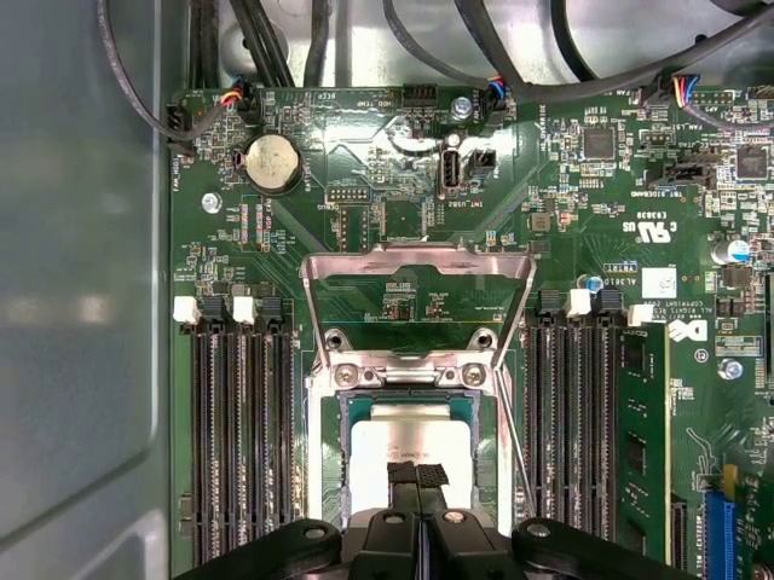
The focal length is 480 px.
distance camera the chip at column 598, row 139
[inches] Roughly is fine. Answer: 7 inches.
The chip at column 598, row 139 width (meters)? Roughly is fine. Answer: Roughly 0.01 meters.
